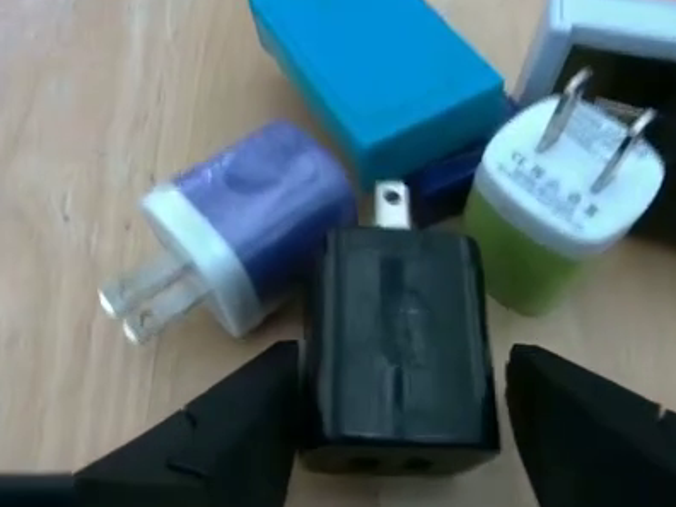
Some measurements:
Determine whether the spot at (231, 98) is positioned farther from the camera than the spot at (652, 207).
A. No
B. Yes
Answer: B
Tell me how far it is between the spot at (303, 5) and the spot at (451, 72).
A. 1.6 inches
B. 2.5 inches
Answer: A
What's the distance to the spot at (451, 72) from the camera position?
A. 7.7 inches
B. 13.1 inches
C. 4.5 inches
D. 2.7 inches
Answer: C
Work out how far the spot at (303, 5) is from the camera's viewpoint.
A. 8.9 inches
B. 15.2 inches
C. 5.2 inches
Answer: C
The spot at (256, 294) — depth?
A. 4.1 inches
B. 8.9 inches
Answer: A
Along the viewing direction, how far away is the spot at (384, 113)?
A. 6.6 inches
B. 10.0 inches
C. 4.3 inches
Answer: C
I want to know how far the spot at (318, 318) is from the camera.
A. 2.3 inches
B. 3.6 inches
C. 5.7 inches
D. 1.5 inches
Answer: B
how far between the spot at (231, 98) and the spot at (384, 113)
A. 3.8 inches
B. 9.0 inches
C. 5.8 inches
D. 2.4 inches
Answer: D
